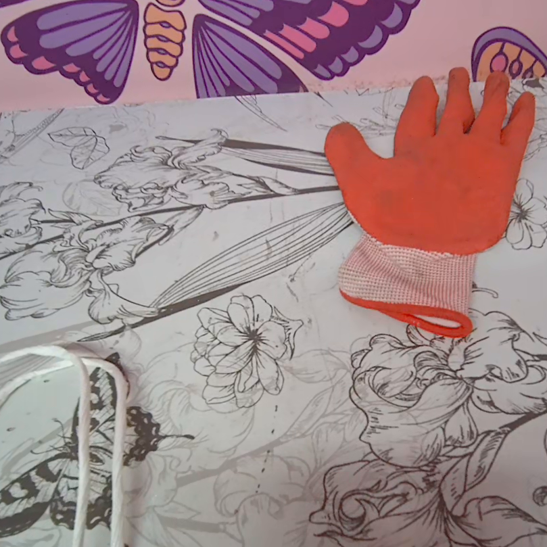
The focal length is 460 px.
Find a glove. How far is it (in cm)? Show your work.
Location: (429, 199)
Endpoints: (332, 166), (509, 214)
Span in pixels = √((509 - 332)² + (214 - 166)²) = 183 px
Real span ≈ 11.1 cm
Distance from the camera = focal length · real span / span in pixels = 460 · 11.1 / 183 = 27.9 cm
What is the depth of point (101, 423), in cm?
20.7
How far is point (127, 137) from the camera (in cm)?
34.9
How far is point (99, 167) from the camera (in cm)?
32.8
